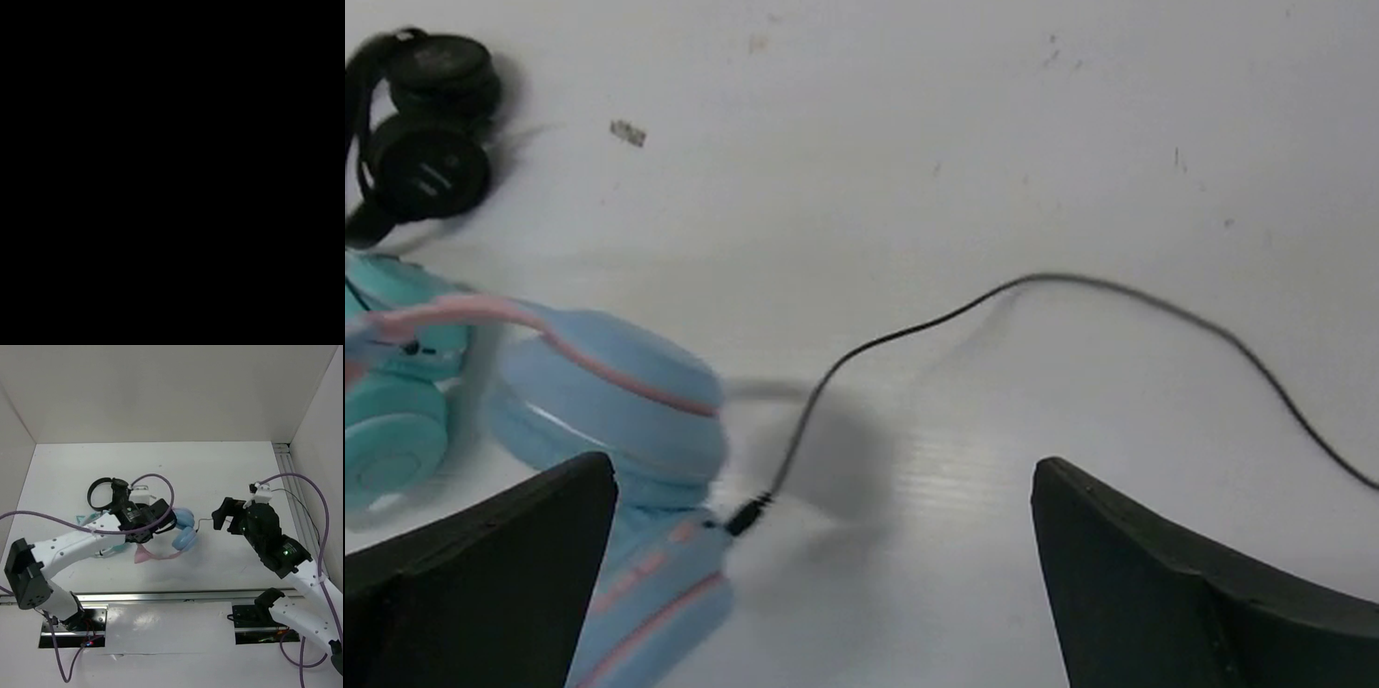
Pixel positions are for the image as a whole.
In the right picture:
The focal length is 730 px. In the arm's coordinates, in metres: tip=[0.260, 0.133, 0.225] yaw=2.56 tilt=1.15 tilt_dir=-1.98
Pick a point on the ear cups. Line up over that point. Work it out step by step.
Ear cups: at (608, 414)
Going straight down, the gripper lands at: (1000, 525)
Offset right in the image ≈ -0.107 m
Offset up in the image ≈ 0.032 m
Image right, in the arm's axes = (cos(yaw), sin(yaw)) = (cos(2.56), sin(2.56)) = (-0.836, 0.549)
Image up, in the arm's axes = (-sin(yaw), cos(yaw)) = (-0.549, -0.836)
Move = offset right × image right + offset up × image up = -0.107 × (-0.836, 0.549) + 0.032 × (-0.549, -0.836) = (0.072, -0.085) m
Target = tip + move = (0.260, 0.133) + (0.072, -0.085) = (0.332, 0.048) m
Length of the move = √(0.072² + (-0.085)²) = 0.111 m
Lined up already (within 0.02 m)? 0.111 ≥ 0.02, so no
